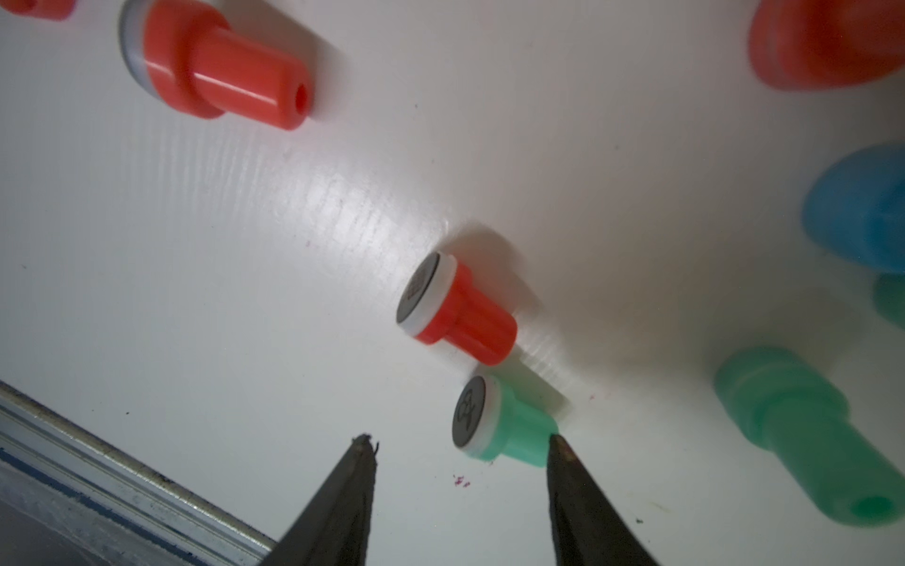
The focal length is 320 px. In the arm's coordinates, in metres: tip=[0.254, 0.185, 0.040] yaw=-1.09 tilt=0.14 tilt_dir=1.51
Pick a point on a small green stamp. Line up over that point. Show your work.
Small green stamp: at (505, 420)
Spot straight below the gripper: (467, 418)
Offset right in the image ~ 0.013 m
Offset up in the image ~ 0.002 m
Image right, in the arm's axes = (cos(yaw), sin(yaw)) = (cos(-1.09), sin(-1.09)) = (0.462, -0.887)
Image up, in the arm's axes = (-sin(yaw), cos(yaw)) = (0.887, 0.462)
Move = offset right * image right + offset up * image up = 0.013 * (0.462, -0.887) + 0.002 * (0.887, 0.462) = (0.008, -0.011) m
Goal = tip + move = (0.254, 0.185) + (0.008, -0.011) = (0.262, 0.174) m
Length of the move = sqrt(0.008**2 + (-0.011)**2) = 0.014 m
Already lined up (within 0.02 m)? 0.014 < 0.02, so yes
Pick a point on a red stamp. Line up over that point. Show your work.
Red stamp: at (458, 312)
Spot straight below the gripper: (467, 418)
Offset right in the image ~ -0.003 m
Offset up in the image ~ 0.039 m
Image right, in the arm's axes = (cos(yaw), sin(yaw)) = (cos(-1.09), sin(-1.09)) = (0.462, -0.887)
Image up, in the arm's axes = (-sin(yaw), cos(yaw)) = (0.887, 0.462)
Move = offset right * image right + offset up * image up = -0.003 * (0.462, -0.887) + 0.039 * (0.887, 0.462) = (0.033, 0.021) m
Goal = tip + move = (0.254, 0.185) + (0.033, 0.021) = (0.287, 0.206) m
Length of the move = sqrt(0.033**2 + 0.021**2) = 0.039 m
Already lined up (within 0.02 m)? 0.039 >= 0.02, so no
